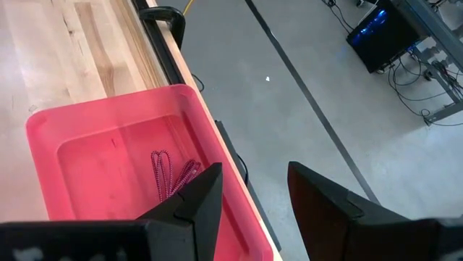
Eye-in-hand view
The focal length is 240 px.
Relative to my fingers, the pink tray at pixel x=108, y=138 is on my left.
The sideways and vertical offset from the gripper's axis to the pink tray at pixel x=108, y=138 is 18.3 cm left and 6.5 cm down.
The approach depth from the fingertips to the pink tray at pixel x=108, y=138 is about 19.9 cm.
